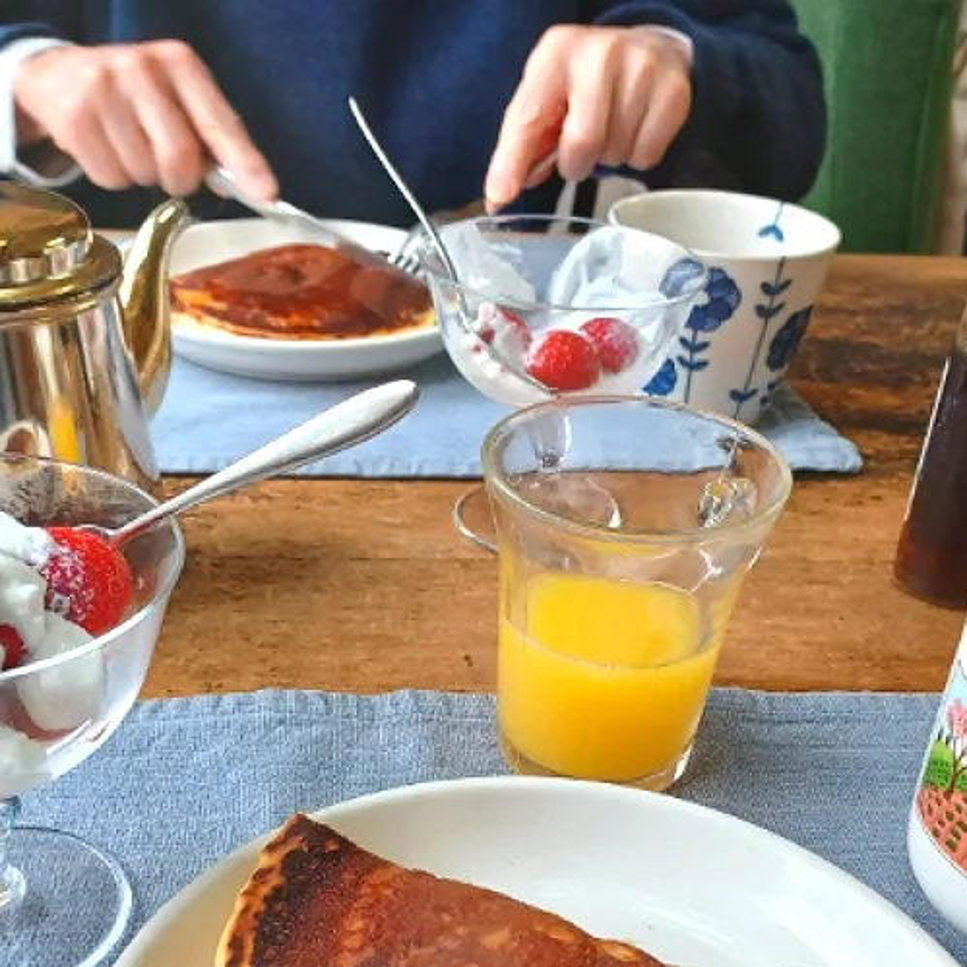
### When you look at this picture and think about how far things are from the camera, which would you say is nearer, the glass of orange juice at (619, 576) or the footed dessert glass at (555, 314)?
The glass of orange juice is in front.

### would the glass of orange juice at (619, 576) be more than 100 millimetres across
no

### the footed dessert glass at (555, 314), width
I'd put it at 85 millimetres.

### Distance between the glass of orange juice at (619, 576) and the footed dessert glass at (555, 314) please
About 147 millimetres.

